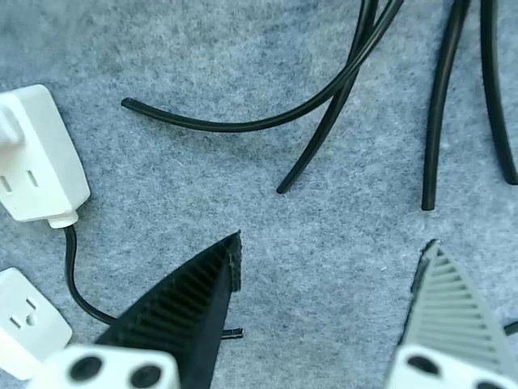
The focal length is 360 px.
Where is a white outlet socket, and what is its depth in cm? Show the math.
Location: (36, 154)
Edge pixels: (45, 87), (45, 220)
Span in pixels = 220 - 87 = 133 px
Real span ~ 5.4 cm
Distance from the camera = focal length * real span / span in pixels = 360 * 5.4 / 133 = 14.6 cm
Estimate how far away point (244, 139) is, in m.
0.153
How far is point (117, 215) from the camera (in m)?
0.170
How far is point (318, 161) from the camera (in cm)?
15.5
